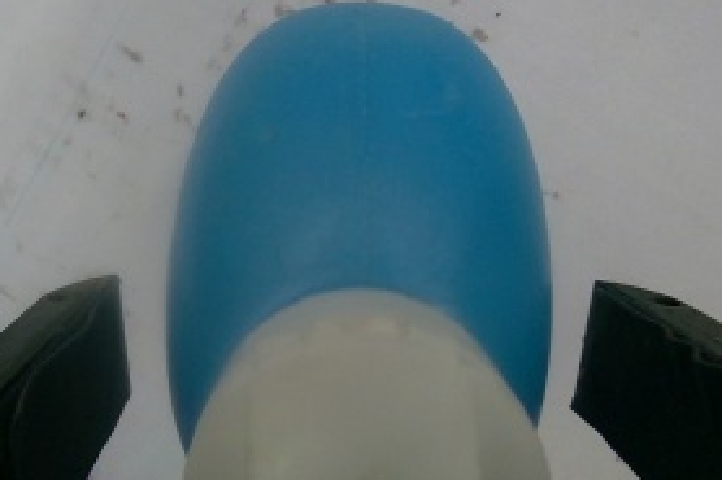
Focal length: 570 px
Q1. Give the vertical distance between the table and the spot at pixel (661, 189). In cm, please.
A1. about 0.0cm

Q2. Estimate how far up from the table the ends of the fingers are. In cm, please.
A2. about 12.2cm

